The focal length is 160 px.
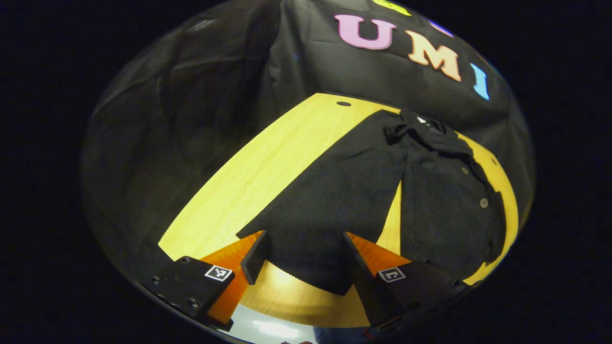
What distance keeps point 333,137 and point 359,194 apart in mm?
154

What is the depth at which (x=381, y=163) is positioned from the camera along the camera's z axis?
0.224 meters

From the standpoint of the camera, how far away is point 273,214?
15.9 centimetres

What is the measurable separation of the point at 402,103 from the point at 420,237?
2.500 ft

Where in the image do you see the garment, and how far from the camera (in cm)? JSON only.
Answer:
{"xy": [344, 191], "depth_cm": 18.4}

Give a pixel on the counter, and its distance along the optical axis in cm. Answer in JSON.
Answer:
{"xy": [268, 166], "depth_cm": 22.1}

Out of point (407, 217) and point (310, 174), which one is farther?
point (310, 174)

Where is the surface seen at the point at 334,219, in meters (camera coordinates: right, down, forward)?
(0.031, 0.057, 0.156)

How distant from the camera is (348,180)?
0.197 meters

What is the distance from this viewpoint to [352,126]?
329mm

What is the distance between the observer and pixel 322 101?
0.476 m

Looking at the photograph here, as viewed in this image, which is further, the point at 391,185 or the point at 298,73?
the point at 298,73

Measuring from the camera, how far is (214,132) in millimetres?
378

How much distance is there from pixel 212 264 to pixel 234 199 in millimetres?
115

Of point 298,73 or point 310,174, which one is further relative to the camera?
point 298,73

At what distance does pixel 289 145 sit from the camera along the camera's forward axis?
0.264m

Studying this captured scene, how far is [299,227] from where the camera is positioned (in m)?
0.148

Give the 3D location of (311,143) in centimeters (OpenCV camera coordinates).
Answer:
(1.1, -6.2, 26.9)

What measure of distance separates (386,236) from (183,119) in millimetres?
470
